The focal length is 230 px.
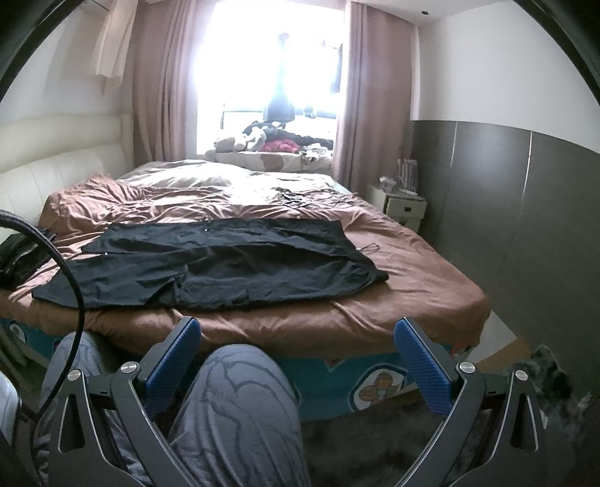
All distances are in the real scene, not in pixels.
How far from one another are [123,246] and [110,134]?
4.449 ft

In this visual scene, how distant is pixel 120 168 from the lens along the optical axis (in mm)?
1324

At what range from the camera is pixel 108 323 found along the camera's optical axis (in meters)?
0.286

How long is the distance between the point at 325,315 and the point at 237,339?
14.3 centimetres

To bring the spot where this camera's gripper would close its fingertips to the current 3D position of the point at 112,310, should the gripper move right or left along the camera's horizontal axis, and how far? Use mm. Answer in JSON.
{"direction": "left", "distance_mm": 309}

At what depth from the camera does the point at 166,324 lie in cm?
30.5

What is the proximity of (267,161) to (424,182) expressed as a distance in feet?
4.513

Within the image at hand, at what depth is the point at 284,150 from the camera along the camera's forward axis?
77.14 inches

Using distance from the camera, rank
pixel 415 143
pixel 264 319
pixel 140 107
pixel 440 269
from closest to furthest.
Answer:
1. pixel 264 319
2. pixel 440 269
3. pixel 140 107
4. pixel 415 143

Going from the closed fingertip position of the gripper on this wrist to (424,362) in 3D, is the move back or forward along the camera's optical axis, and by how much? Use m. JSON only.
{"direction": "back", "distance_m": 0.047}

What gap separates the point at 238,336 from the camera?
1.045 feet

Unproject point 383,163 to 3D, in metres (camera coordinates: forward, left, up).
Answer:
(1.889, -0.790, 0.788)

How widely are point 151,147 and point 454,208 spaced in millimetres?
2399

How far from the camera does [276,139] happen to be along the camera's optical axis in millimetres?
1978

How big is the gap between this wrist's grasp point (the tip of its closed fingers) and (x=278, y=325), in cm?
22.4

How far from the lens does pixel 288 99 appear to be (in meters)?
1.955

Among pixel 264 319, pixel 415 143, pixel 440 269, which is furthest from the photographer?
pixel 415 143

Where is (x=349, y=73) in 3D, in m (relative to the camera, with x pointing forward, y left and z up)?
(1.486, -0.449, 1.459)

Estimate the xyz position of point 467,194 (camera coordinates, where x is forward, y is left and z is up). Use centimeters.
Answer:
(132.6, -124.1, 41.4)

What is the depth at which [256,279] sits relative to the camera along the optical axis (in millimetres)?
428

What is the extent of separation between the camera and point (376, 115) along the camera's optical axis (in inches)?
66.72

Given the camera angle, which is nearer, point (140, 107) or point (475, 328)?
point (475, 328)

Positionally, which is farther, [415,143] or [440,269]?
[415,143]

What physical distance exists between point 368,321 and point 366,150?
1.824 metres

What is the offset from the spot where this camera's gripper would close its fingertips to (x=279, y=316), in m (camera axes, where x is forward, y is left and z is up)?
(0.224, 0.024, -0.063)

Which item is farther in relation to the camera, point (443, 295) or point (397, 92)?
point (397, 92)

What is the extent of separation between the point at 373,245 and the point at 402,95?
1908 mm
